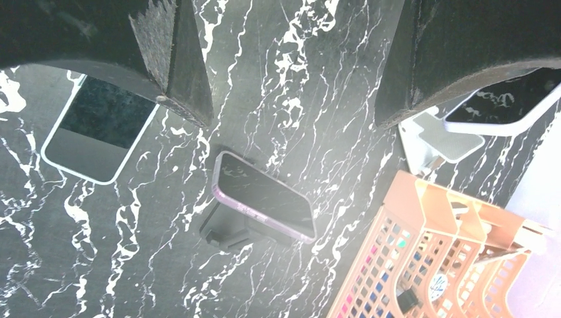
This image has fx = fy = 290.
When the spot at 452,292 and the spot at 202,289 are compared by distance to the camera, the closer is the spot at 202,289.
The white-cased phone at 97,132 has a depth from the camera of 31.5 centimetres.
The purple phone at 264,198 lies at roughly 34.0 centimetres from the camera.
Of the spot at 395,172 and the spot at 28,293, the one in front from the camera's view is the spot at 28,293.
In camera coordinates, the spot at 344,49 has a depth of 38.5 centimetres.
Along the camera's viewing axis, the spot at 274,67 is 36.1 centimetres out.
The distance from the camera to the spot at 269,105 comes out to 37.3 centimetres.
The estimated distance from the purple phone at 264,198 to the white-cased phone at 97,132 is 20.0 centimetres.
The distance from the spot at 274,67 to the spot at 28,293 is 40.8 centimetres.
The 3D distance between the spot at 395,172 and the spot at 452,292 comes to 24.3 centimetres.
